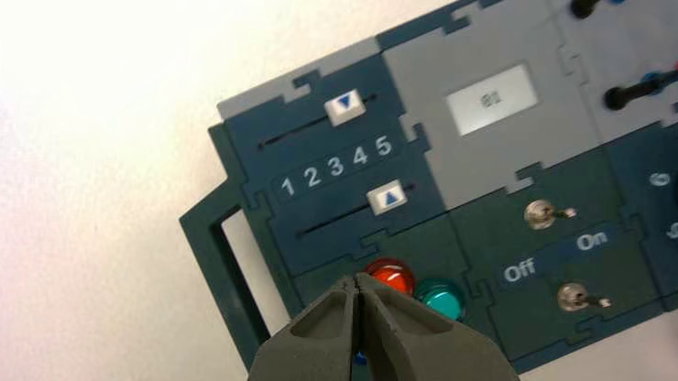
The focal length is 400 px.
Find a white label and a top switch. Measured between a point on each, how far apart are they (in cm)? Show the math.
White label: pixel (501, 95), depth ≈ 23.1 cm
Top switch: pixel (345, 107), depth ≈ 21.5 cm
Difference in the image plane ≈ 9.3 cm
Depth difference = 23.1 − 21.5 = 1.6 cm
Straight-line distance = √(difference in the image plane² + depth difference²) = √(9.3² + 1.6²) = 9.4 cm
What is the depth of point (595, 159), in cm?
23.3
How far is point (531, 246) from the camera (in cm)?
23.6
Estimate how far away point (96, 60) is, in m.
0.305
